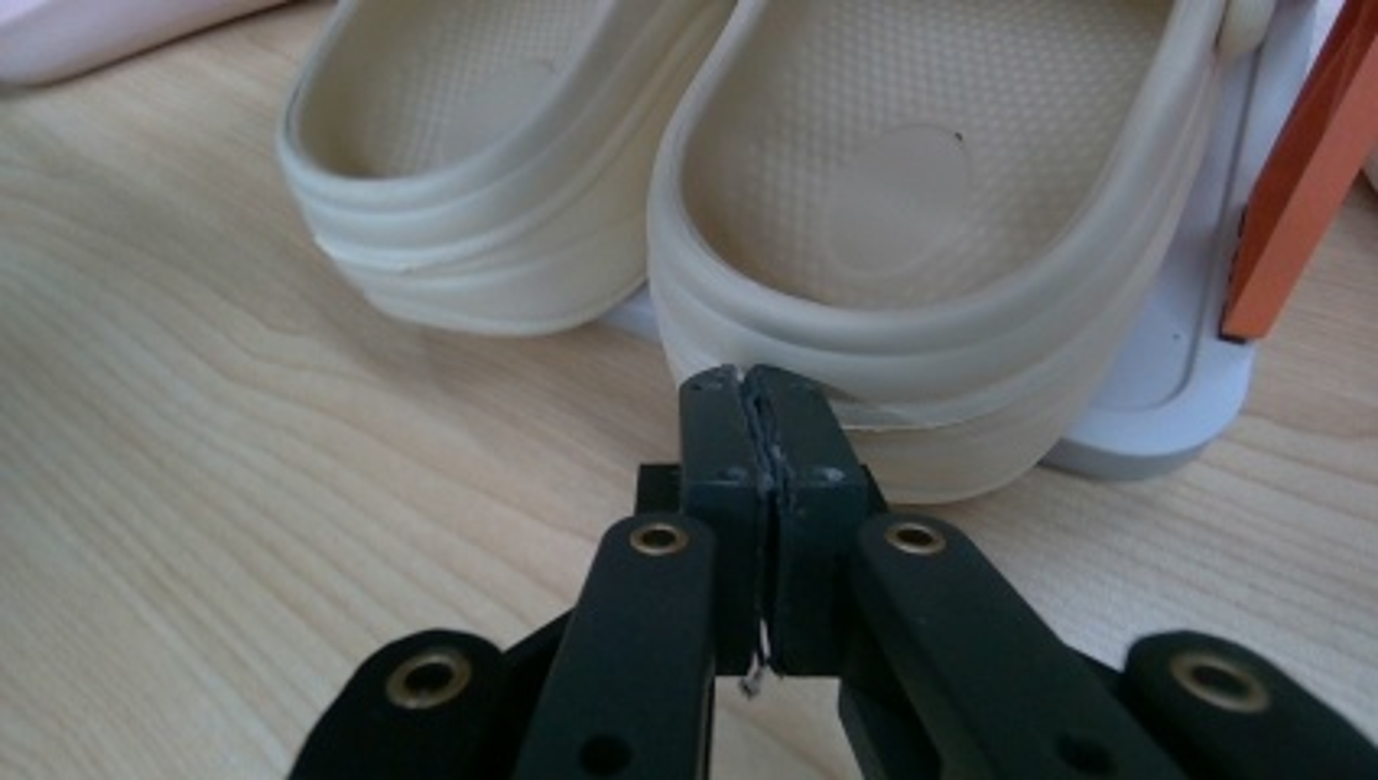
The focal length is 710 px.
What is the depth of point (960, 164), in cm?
13.3
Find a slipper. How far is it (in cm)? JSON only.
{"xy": [931, 160], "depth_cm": 13.4}
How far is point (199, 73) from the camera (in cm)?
29.1
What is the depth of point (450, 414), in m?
0.182
